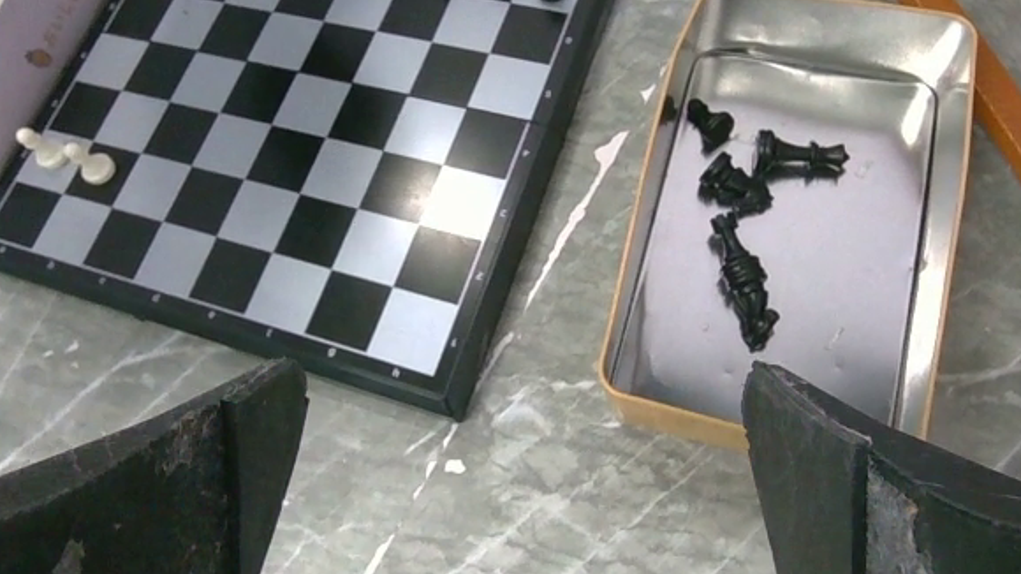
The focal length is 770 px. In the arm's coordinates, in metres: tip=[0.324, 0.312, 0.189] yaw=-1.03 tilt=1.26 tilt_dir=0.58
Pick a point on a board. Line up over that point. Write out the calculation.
Board: pixel (321, 99)
Where the gripper would land: (600, 497)
Offset right in the picture ≈ -0.134 m
Offset up in the picture ≈ 0.193 m
Picture right, in the arm's axes = (cos(yaw), sin(yaw)) = (cos(-1.03), sin(-1.03)) = (0.515, -0.857)
Picture up, in the arm's axes = (-sin(yaw), cos(yaw)) = (0.857, 0.515)
Move = offset right × picture right + offset up × picture up = -0.134 × (0.515, -0.857) + 0.193 × (0.857, 0.515) = (0.096, 0.214) m
Target = tip + move = (0.324, 0.312) + (0.096, 0.214) = (0.420, 0.526) m
Distance to move = √(0.096² + 0.214²) = 0.235 m
Lined up before the move (within 0.02 m)? 0.235 ≥ 0.02, so no
